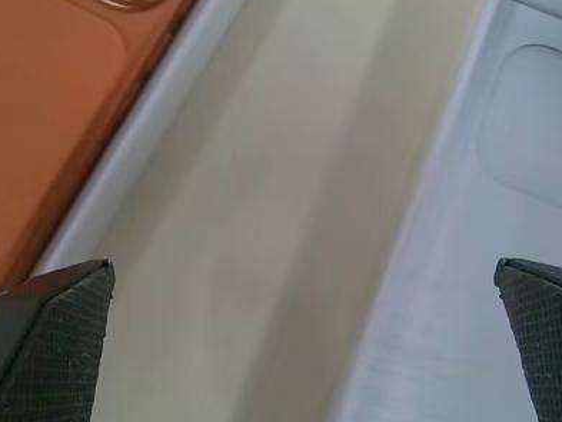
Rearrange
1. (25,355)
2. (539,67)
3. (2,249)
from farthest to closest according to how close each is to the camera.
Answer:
(539,67) > (2,249) > (25,355)

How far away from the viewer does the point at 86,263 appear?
95mm

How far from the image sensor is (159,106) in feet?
0.467

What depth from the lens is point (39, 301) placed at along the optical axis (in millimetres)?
73

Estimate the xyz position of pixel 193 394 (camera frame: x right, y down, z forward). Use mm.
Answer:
(-21, 45, 136)

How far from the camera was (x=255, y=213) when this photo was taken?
148 mm

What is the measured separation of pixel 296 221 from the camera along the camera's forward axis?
0.148 metres

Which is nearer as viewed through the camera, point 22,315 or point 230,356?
point 22,315

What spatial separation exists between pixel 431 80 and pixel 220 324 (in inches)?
3.48

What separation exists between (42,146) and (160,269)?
4.1 cm

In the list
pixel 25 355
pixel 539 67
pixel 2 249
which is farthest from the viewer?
pixel 539 67

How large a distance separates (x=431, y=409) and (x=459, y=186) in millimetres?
59

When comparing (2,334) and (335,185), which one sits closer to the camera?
(2,334)

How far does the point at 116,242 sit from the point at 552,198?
117 millimetres

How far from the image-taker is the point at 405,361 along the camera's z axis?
0.141m

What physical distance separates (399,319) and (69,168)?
0.088 meters

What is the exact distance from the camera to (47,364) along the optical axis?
0.228ft

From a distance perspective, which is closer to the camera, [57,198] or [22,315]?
[22,315]

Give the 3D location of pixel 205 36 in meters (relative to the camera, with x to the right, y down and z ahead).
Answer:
(-0.020, -0.046, 0.150)

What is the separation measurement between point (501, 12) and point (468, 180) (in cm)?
5.2

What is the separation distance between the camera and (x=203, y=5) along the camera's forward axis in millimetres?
148

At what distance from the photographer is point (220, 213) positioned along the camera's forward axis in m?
0.147

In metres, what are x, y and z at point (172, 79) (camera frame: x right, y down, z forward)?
(-0.028, -0.033, 0.144)
